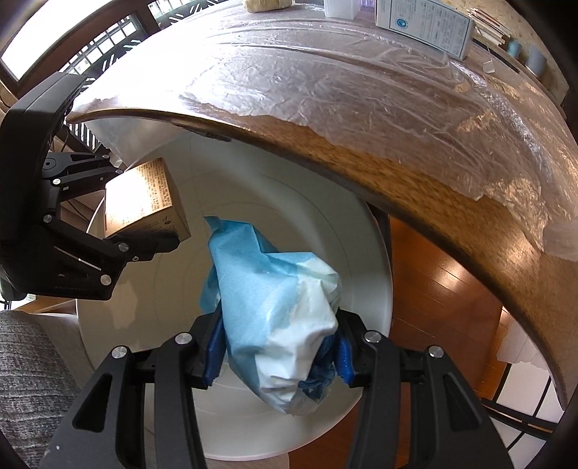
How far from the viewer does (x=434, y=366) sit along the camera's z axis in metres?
0.053

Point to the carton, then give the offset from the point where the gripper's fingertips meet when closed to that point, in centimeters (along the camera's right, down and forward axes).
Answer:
(144, 201), offset (-7.1, -5.8, -3.0)

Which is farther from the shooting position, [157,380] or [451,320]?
[451,320]

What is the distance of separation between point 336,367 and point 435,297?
36.08 inches

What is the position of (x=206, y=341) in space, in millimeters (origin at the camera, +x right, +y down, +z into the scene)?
(-27, 37, 75)

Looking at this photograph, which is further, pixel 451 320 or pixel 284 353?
pixel 451 320

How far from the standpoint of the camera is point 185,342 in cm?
7.0

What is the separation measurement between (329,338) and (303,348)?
1.8 centimetres

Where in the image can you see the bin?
(375, 274)

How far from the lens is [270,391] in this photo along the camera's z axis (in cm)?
6.9

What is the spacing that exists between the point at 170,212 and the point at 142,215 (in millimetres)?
15

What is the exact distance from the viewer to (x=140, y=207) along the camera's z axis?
98mm

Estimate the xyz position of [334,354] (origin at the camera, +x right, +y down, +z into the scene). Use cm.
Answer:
(2.3, 4.6, 8.1)

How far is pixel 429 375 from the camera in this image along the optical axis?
5.1 cm

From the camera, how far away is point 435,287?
739 mm

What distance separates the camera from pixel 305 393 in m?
0.076

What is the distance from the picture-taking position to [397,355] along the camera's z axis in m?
0.062

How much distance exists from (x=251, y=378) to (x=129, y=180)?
0.121m

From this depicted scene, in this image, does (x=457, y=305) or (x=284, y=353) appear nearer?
(x=284, y=353)
